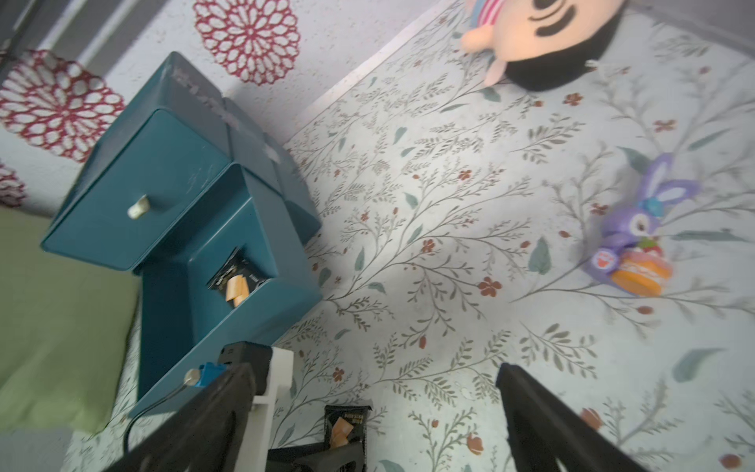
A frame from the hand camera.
the black cookie packet near (237,266) L/R: left
measured depth of the black cookie packet near (237,266): 308 millimetres
